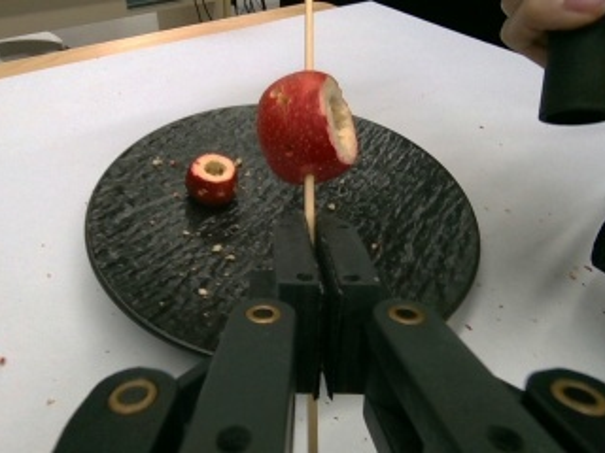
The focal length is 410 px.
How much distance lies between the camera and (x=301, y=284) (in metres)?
0.078

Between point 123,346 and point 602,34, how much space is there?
8.72 inches

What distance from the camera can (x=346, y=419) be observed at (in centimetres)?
16.5

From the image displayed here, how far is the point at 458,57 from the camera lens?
461 millimetres

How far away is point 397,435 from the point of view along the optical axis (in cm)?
6.8

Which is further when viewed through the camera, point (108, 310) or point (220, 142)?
point (220, 142)

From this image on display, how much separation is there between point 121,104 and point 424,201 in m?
0.253

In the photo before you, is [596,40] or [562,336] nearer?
[596,40]

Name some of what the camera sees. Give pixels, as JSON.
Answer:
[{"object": "thin wooden skewer", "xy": [307, 201]}]

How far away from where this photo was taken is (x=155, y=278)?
185mm

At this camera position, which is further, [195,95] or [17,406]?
[195,95]

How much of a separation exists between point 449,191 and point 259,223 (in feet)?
0.367

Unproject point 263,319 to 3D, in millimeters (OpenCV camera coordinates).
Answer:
(-7, 16, 70)

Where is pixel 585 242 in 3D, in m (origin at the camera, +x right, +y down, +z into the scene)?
(0.168, 0.010, 0.258)

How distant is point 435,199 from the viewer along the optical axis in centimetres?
24.4

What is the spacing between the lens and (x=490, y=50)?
486 millimetres

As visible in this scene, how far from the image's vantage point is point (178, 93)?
13.90 inches

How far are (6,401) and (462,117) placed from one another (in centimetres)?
36.7
